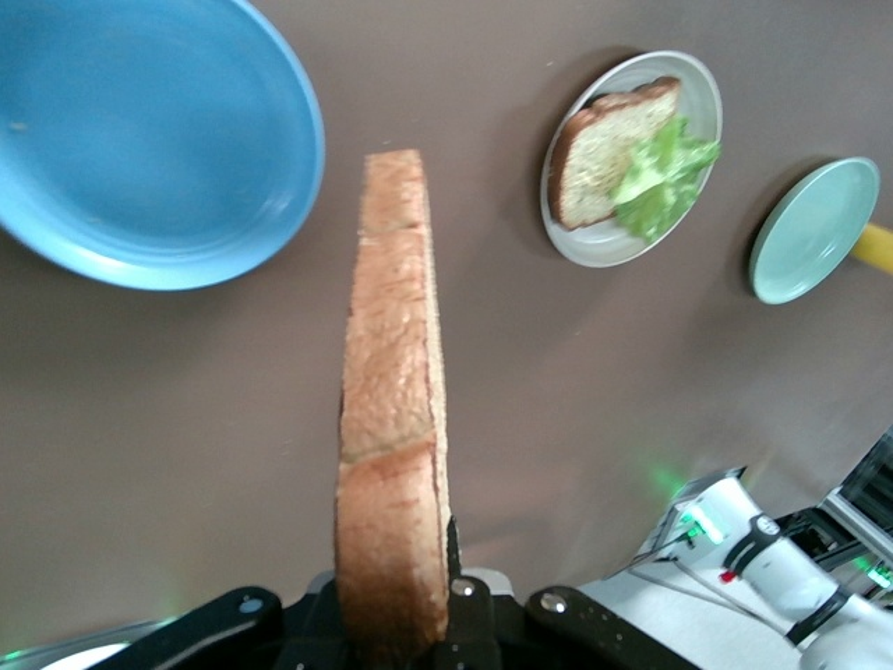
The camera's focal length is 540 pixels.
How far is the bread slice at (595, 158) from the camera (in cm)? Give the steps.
Actual size ≈ 13.3 cm
Endpoints: (558, 219), (640, 86)
Apparent size = √((640 - 558)² + (219 - 86)²) = 156 px
Depth = focal length · actual size / apparent size = 540 · 13.3 / 156 = 46.0 cm
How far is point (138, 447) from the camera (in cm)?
46.9
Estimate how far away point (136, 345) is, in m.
0.42
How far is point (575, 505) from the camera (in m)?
0.88
